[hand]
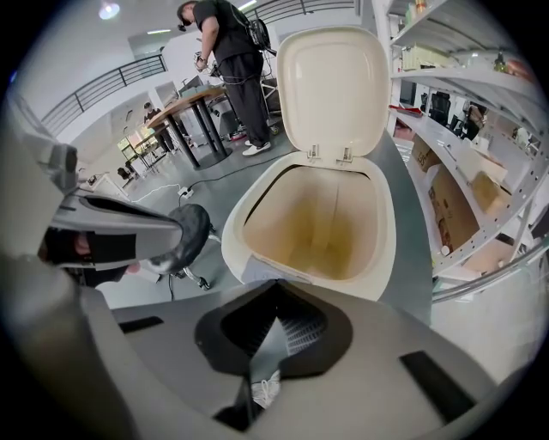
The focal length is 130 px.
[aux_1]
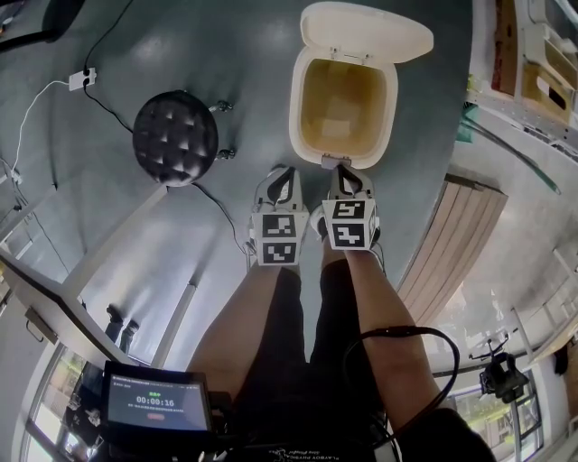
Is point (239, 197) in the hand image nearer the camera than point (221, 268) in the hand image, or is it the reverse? Point (221, 268) in the hand image.
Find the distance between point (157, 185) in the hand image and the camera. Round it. 163 centimeters.
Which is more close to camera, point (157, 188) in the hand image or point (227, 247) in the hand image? Point (227, 247) in the hand image.
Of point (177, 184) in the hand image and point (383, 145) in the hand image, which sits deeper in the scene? Point (177, 184) in the hand image.
